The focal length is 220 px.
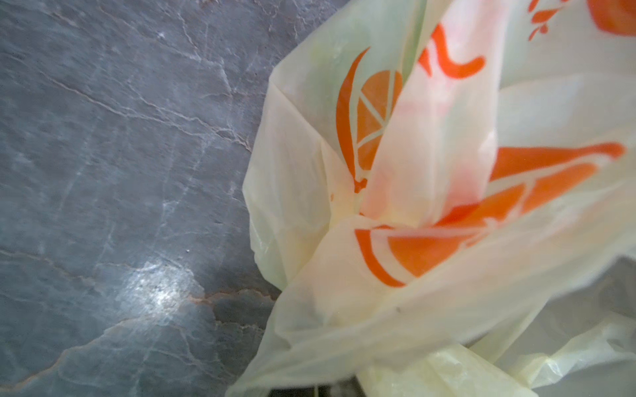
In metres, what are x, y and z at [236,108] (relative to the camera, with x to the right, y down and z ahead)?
(-0.039, -0.038, 0.107)

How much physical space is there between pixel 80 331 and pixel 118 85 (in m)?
0.093

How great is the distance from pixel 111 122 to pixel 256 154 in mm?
60

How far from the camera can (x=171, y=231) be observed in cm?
9.7

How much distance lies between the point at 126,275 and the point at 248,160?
0.219 ft

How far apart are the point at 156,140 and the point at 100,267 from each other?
5.3 centimetres

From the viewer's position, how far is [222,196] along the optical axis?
10.3 cm

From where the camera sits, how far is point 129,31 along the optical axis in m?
0.096

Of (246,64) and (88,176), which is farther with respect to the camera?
(246,64)

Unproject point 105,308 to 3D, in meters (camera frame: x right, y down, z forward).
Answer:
(-0.084, 0.044, 0.088)

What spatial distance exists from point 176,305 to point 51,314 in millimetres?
41

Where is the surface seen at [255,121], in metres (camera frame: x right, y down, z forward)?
(-0.030, -0.032, 0.110)

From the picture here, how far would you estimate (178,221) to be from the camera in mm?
98

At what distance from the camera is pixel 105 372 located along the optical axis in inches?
3.45

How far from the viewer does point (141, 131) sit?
95 millimetres

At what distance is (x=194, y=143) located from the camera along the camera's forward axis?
0.101 meters

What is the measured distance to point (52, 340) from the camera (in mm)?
83

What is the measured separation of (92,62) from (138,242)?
73 millimetres

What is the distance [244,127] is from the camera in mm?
108
